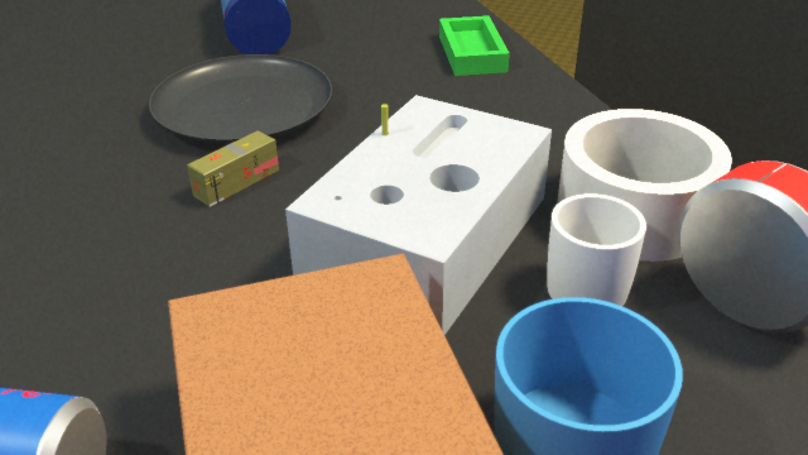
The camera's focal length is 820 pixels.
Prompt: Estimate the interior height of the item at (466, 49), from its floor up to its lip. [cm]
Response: roughly 1.0cm

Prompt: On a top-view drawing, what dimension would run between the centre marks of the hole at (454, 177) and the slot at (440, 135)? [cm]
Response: roughly 4.7cm

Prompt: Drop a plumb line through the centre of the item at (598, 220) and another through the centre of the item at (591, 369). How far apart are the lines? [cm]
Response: roughly 11.1cm

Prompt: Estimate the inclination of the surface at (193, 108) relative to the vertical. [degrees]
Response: roughly 90°

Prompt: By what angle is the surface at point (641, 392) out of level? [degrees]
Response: roughly 87°

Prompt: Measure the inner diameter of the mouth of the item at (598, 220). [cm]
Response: roughly 4.3cm

